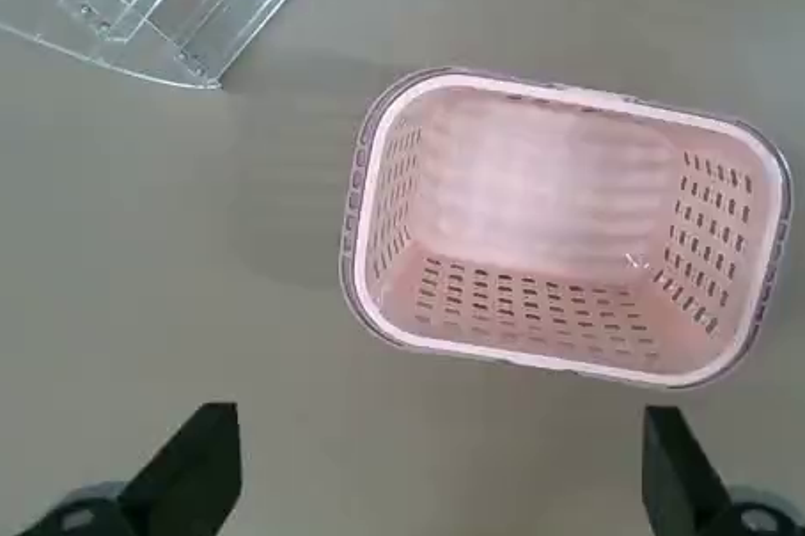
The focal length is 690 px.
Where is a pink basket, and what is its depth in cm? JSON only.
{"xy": [536, 226], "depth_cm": 64.4}
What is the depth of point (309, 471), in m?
0.693
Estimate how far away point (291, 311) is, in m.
0.661
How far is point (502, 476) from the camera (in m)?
0.698
